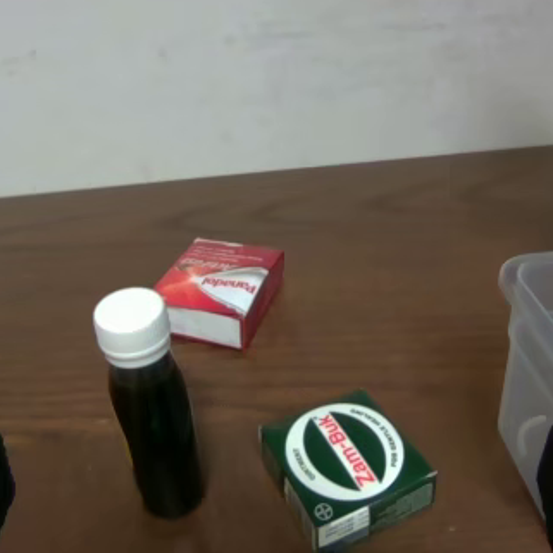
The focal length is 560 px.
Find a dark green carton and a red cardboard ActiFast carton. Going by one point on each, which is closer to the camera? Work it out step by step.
Dark green carton: pixel (354, 478), depth ~ 25.0 cm
Red cardboard ActiFast carton: pixel (216, 288), depth ~ 37.2 cm
Compare the depths: 25.0 < 37.2
Closer to the camera: dark green carton
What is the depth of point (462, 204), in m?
0.524
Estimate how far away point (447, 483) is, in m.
0.274
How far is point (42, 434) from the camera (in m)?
0.318
